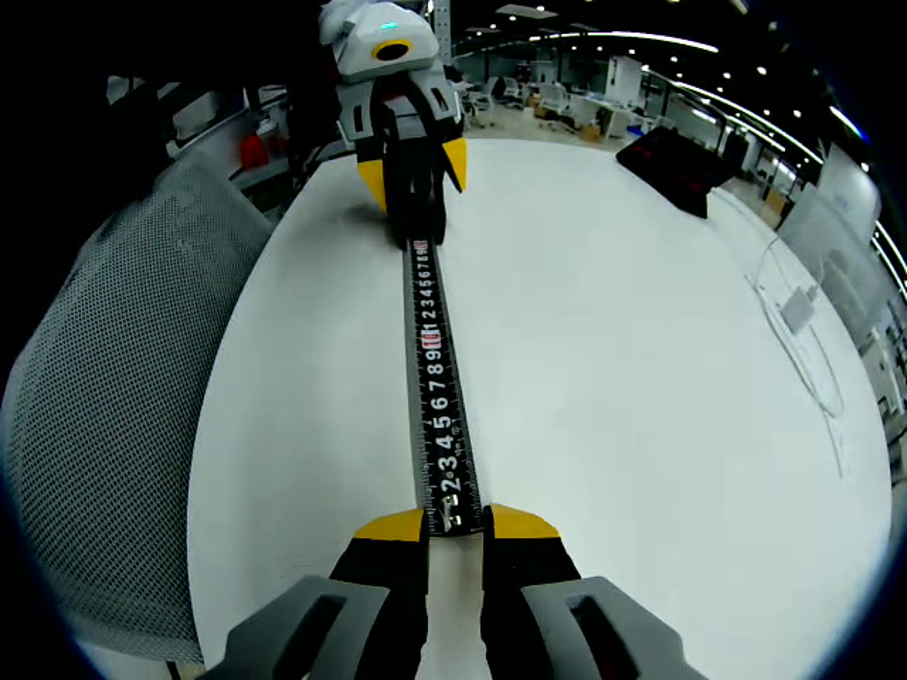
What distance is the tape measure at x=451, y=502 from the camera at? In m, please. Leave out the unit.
0.117
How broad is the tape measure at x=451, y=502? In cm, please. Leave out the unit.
2.5
